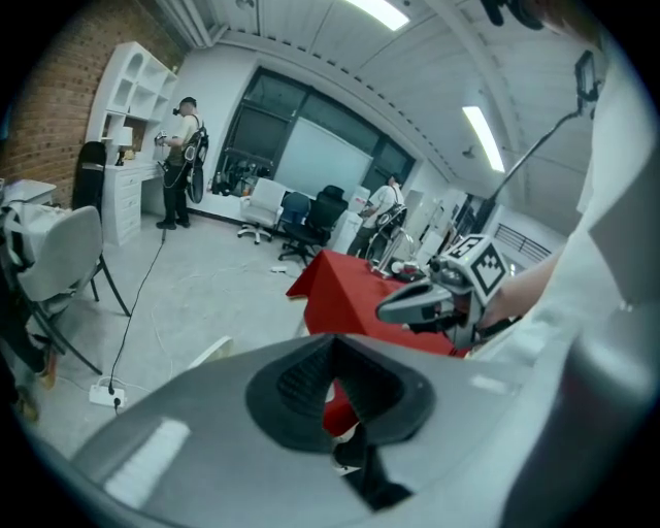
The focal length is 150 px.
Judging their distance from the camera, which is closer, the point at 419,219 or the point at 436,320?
the point at 436,320

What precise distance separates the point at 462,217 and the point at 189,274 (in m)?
6.96

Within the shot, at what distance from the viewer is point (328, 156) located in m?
2.49

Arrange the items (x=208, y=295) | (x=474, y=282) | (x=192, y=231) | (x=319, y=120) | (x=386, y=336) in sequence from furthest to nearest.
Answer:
(x=319, y=120), (x=192, y=231), (x=208, y=295), (x=386, y=336), (x=474, y=282)

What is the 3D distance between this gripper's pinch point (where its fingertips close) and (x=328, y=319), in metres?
0.45

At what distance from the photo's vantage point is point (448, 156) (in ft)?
8.05

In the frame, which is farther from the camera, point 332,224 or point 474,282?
point 332,224

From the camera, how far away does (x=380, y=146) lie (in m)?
2.66

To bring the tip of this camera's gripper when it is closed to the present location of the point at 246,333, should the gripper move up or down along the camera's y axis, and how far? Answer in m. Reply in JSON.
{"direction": "down", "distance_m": 0.470}

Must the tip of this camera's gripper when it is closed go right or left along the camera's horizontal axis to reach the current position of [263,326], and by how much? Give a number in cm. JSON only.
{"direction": "left", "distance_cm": 50.8}

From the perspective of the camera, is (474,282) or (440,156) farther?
(440,156)

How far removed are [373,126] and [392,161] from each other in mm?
842

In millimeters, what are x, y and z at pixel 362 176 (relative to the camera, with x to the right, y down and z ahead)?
(638, -1637, 2876)

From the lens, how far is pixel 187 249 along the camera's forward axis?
1.30 meters

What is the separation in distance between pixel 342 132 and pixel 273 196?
1.75m

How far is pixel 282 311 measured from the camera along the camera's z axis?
4.105 feet

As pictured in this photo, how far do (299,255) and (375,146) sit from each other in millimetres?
2628

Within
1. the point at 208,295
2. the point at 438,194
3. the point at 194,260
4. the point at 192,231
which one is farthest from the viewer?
the point at 438,194

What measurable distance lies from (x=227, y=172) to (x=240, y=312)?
7.607 ft

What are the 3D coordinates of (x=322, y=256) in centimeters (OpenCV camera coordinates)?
(-3.8, -1.0, 71.3)

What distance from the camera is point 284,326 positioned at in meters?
1.13

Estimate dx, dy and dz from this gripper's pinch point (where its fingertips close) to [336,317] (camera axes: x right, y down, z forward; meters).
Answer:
(0.012, 0.139, 0.379)

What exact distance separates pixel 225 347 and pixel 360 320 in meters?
0.39

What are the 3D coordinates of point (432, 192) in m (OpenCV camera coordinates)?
(2.503, -1.625, 3.253)

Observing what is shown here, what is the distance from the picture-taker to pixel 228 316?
982 millimetres

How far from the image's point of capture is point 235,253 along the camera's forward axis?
1.65 m

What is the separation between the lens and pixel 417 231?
10.116 feet
